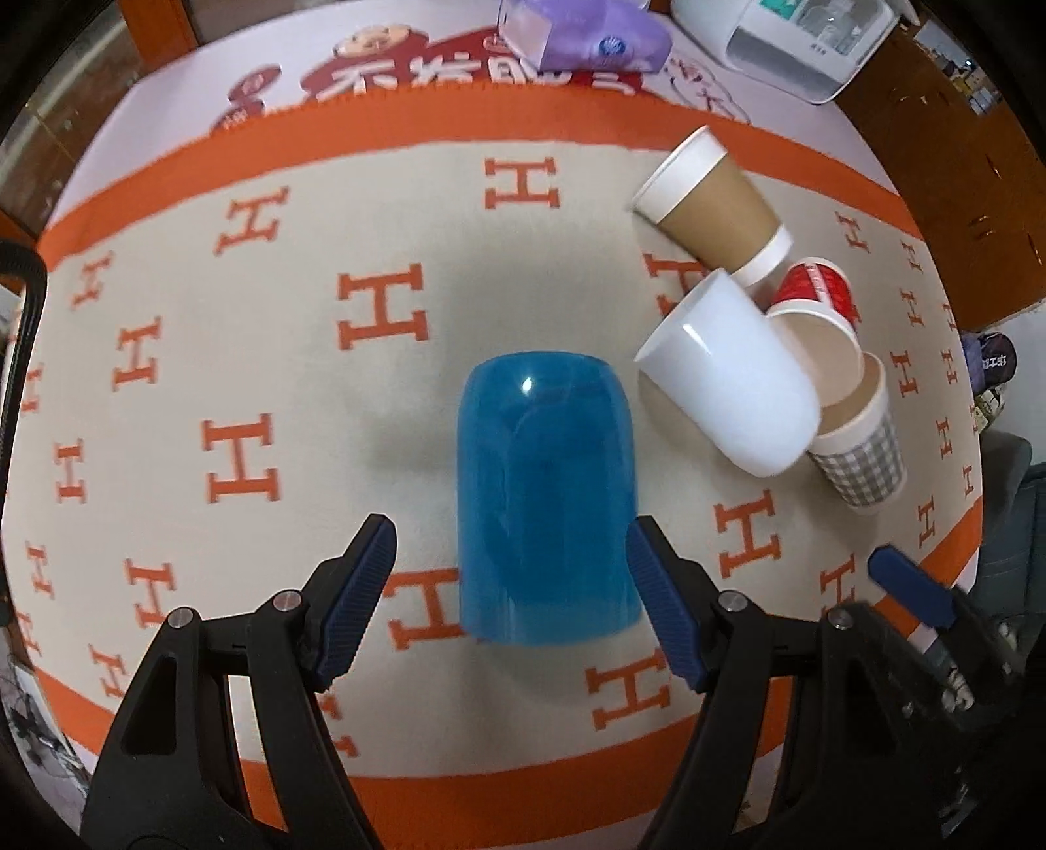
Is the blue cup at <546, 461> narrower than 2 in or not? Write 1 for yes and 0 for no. 0
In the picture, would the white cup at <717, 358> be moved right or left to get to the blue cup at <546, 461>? left
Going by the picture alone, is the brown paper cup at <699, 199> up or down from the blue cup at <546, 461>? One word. up
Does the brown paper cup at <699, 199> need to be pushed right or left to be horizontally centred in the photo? left
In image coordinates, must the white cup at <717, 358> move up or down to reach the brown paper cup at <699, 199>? up
